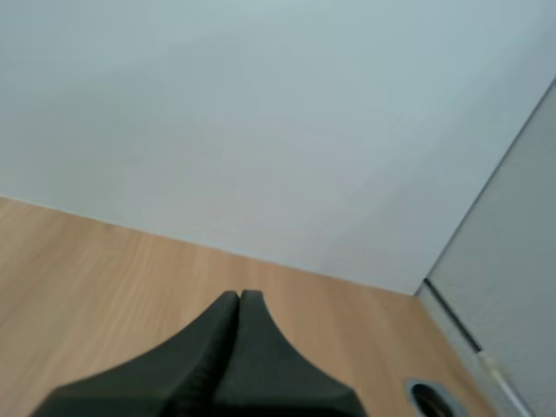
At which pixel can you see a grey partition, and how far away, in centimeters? (513,286), 47 cm
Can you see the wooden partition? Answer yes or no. No
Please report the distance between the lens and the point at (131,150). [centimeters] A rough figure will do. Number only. 45
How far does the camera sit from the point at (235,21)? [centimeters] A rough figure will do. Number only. 39
